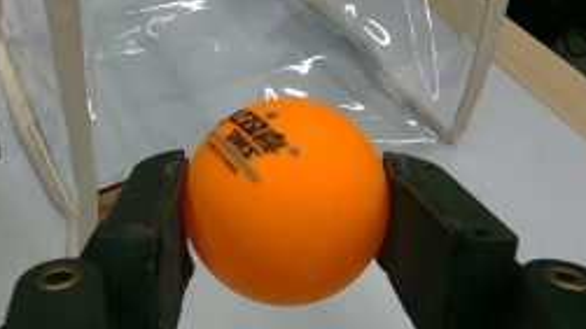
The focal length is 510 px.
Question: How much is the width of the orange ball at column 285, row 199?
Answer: 32 mm

